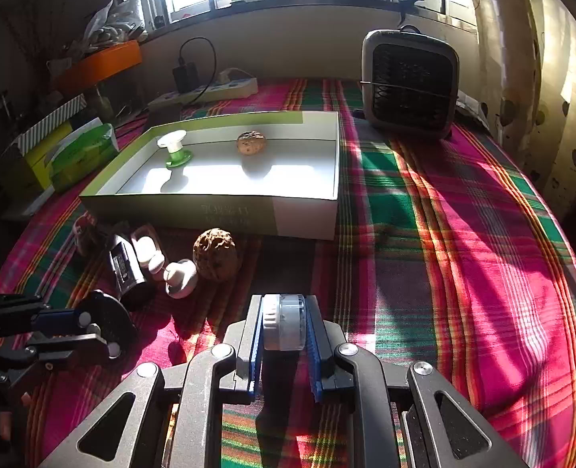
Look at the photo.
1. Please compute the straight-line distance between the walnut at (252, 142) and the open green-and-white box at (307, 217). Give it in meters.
0.121 m
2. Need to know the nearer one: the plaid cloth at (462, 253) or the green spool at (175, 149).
The plaid cloth
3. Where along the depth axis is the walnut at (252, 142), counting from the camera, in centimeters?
22.9 cm
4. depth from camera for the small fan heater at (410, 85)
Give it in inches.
8.5 in
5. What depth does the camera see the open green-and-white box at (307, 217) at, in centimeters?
15.1 cm
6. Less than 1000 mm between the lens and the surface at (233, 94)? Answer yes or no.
Yes
